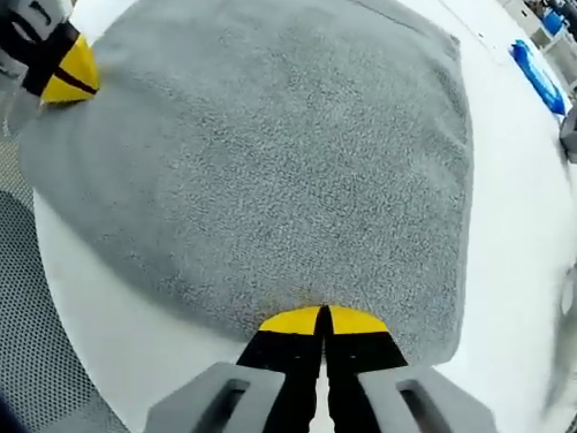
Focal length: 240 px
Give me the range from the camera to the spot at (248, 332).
Approximately 11.3 centimeters.
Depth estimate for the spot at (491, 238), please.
Roughly 14.6 centimeters.
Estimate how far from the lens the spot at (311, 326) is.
The camera is 8.7 centimeters from the spot at (311, 326).
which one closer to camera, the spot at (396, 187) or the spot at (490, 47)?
The spot at (396, 187) is closer to the camera.
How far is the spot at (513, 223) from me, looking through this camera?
Roughly 15.4 centimeters.
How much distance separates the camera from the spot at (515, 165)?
Estimated at 16.8 centimeters.
